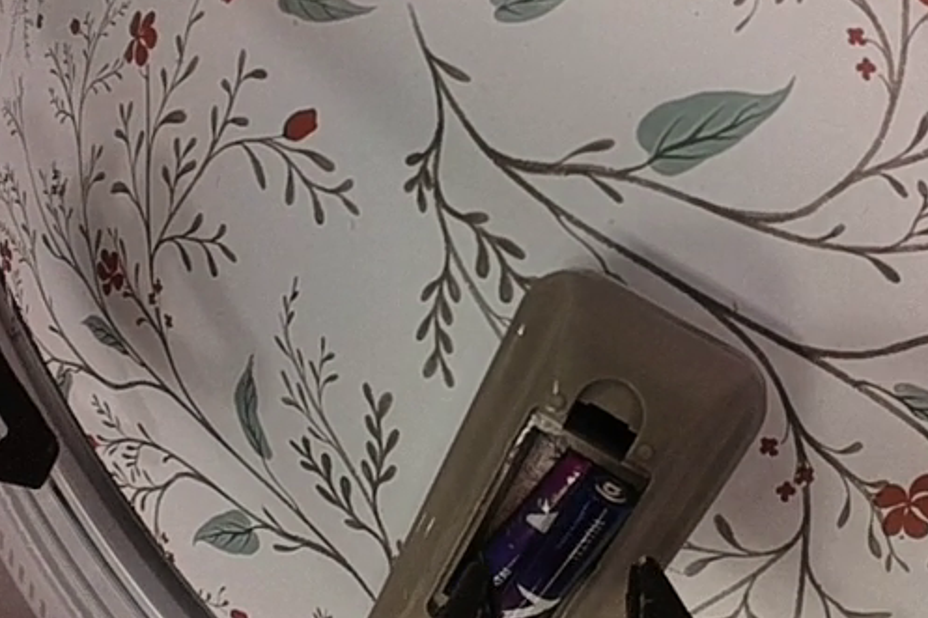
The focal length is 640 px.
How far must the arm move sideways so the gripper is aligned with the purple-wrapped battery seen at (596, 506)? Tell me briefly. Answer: Probably 0.6 cm to the right.
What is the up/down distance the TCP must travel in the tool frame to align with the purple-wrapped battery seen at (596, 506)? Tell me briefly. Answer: Around 0.3 cm up, I think.
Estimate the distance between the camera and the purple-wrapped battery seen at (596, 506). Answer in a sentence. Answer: That's 10.5 cm.
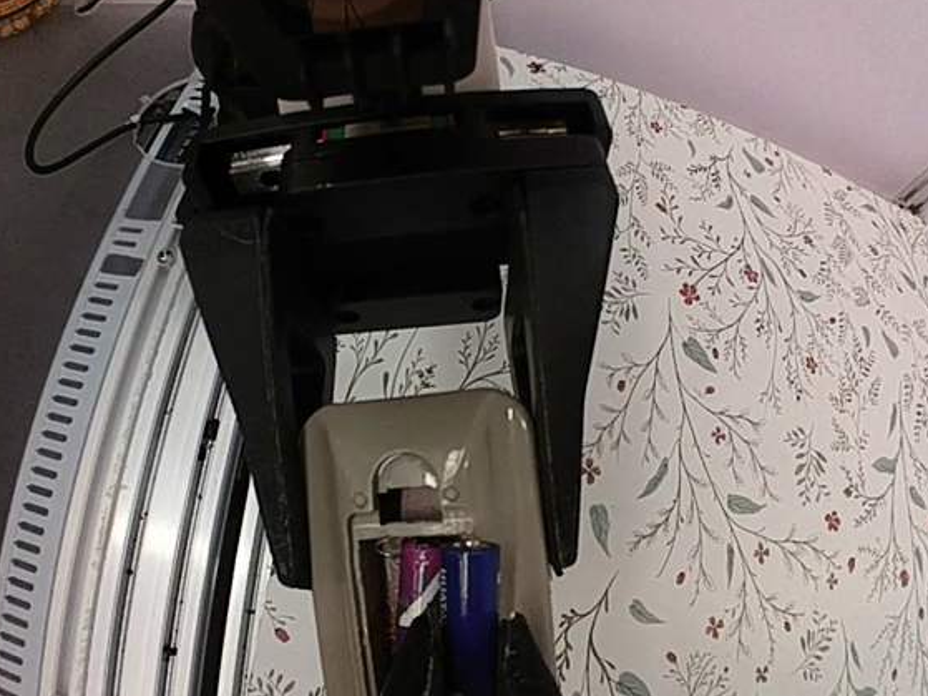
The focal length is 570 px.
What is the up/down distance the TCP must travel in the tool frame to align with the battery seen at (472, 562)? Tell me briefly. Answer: Around 1.8 cm up, I think.
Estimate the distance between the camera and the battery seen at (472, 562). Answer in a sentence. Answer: That's 8.8 cm.
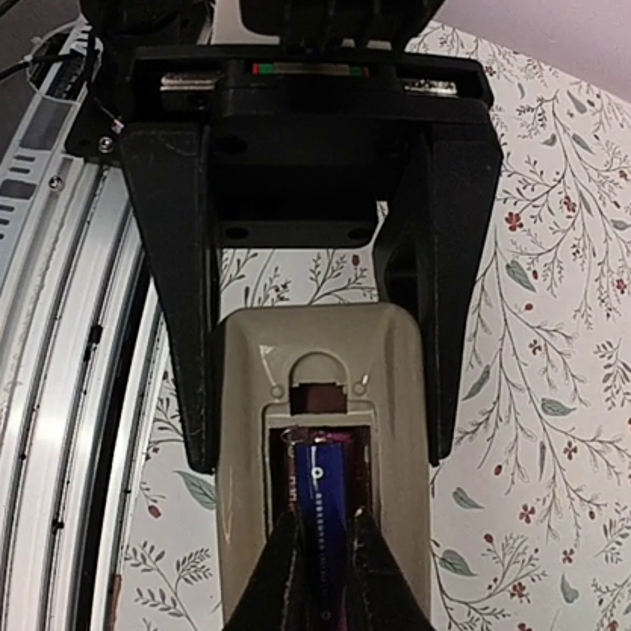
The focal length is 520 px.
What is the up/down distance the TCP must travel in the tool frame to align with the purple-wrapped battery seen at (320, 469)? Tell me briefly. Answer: Around 0.9 cm up, I think.
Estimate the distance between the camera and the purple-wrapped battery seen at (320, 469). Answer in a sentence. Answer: That's 9.8 cm.
